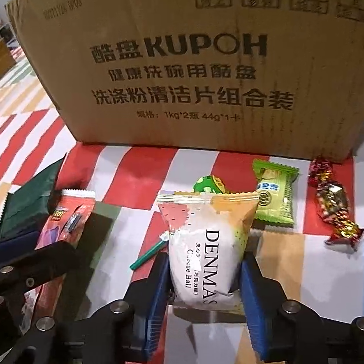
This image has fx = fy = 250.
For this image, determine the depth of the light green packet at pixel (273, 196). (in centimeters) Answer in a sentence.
From where the picture was taken, the light green packet at pixel (273, 196) is about 14.2cm away.

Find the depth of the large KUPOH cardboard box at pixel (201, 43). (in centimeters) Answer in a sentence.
The camera sees the large KUPOH cardboard box at pixel (201, 43) at a depth of 11.5cm.

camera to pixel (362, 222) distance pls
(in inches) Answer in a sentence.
From where the picture was taken, pixel (362, 222) is about 5.2in away.

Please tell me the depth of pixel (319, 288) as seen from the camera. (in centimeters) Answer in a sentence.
The z-distance from the camera to pixel (319, 288) is 11.7cm.

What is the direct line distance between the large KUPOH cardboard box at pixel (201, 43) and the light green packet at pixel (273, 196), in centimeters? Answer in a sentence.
The large KUPOH cardboard box at pixel (201, 43) and the light green packet at pixel (273, 196) sit about 9.4cm from each other.

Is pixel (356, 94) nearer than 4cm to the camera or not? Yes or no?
No.

